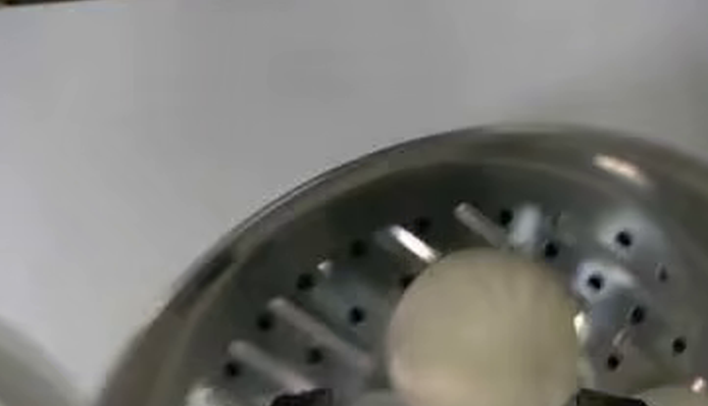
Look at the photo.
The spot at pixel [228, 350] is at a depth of 258 millimeters.
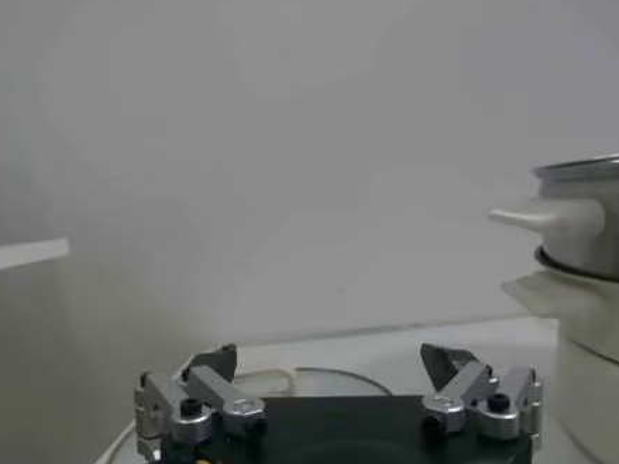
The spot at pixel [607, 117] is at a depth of 642 millimeters.
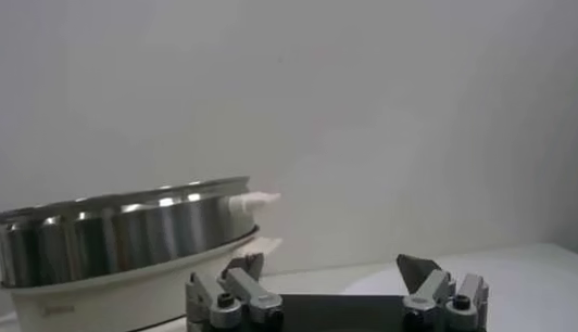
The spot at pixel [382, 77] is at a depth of 746 millimeters.
